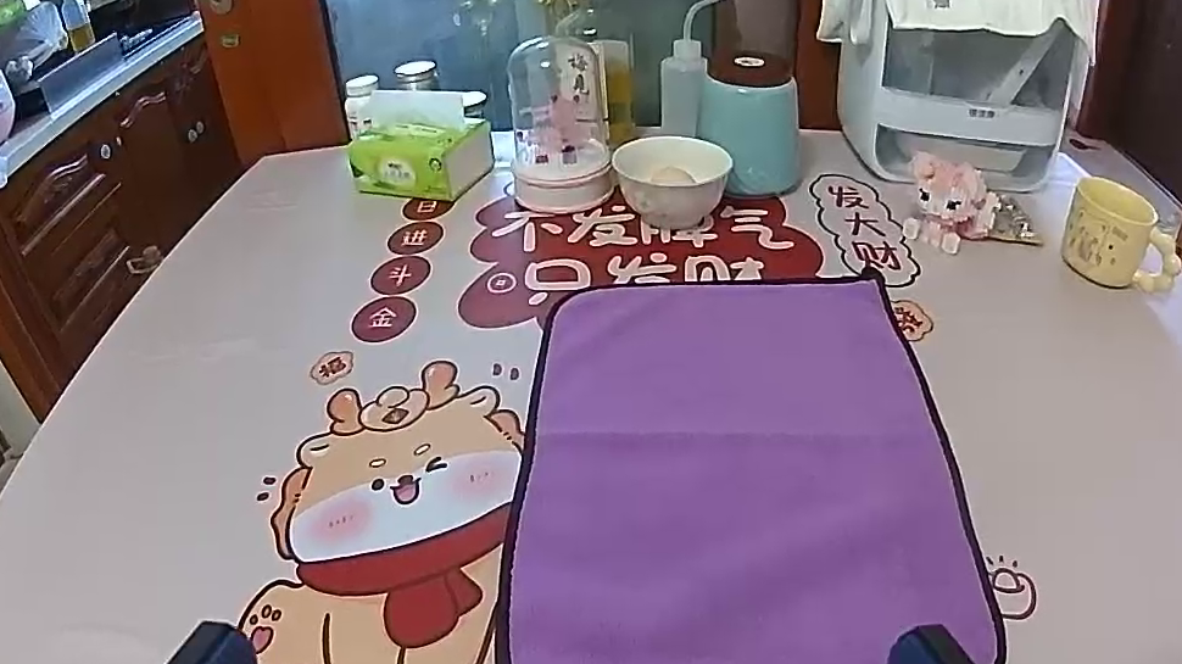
If the image is split into two equal columns numbered 0 and 1 from the right, which holds the yellow mug, column 0 or column 1?
Answer: Column 0.
A person stands in front of the camera, facing it. Which of their hands, left or right, is farther from the yellow mug?
Answer: Right.
